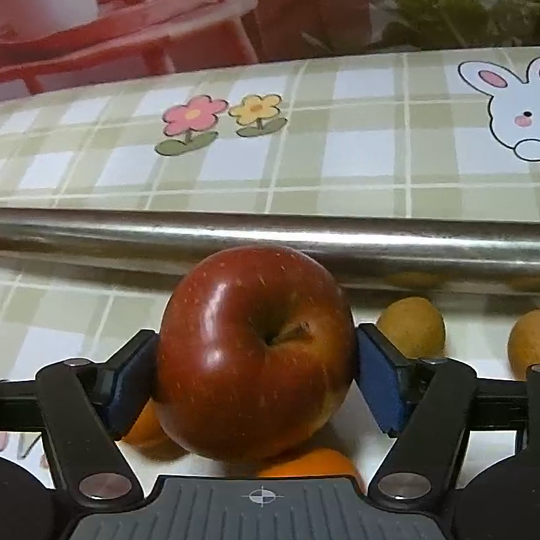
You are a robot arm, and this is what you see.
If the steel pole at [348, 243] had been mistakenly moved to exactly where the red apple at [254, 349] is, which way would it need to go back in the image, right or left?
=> right
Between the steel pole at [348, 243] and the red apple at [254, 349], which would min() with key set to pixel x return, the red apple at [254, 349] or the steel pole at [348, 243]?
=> the red apple
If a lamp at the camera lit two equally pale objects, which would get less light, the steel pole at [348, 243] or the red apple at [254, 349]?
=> the steel pole
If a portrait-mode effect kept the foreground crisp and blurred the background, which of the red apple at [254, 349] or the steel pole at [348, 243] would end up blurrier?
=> the steel pole
